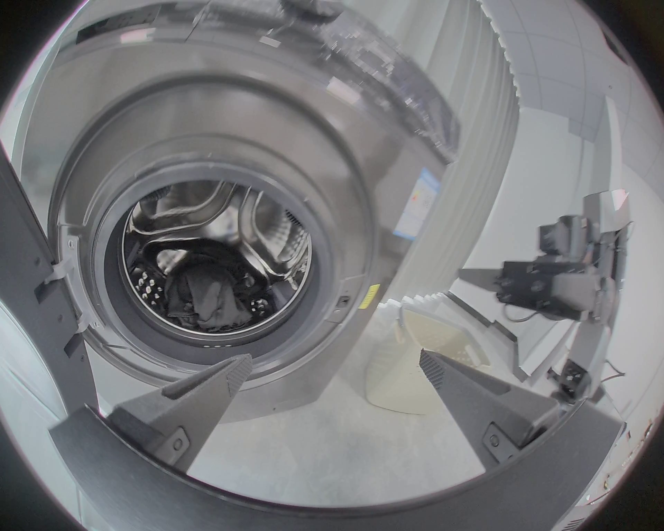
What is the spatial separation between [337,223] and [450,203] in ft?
4.13

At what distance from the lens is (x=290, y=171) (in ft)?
0.53

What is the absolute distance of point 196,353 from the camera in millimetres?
246

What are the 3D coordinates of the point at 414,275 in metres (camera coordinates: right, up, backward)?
(0.652, -0.076, -1.326)

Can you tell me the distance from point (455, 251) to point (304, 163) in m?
1.85

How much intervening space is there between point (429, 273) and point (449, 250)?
11.62 inches

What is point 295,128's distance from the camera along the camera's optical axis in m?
0.14

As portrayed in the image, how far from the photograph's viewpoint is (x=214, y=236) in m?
0.40

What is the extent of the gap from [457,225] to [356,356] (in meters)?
1.30

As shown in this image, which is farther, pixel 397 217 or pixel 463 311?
pixel 463 311

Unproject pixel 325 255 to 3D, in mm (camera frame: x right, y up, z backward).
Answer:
(-7, 13, -236)

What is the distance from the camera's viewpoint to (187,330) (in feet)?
0.87

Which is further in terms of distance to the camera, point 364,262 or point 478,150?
point 478,150

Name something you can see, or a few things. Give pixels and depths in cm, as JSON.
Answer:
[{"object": "basket", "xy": [415, 352], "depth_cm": 45.7}, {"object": "drum", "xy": [215, 255], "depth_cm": 42.4}]

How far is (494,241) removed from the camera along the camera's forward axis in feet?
5.42

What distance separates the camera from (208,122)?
105 mm

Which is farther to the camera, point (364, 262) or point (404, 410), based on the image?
point (404, 410)

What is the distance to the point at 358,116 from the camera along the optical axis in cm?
15.0
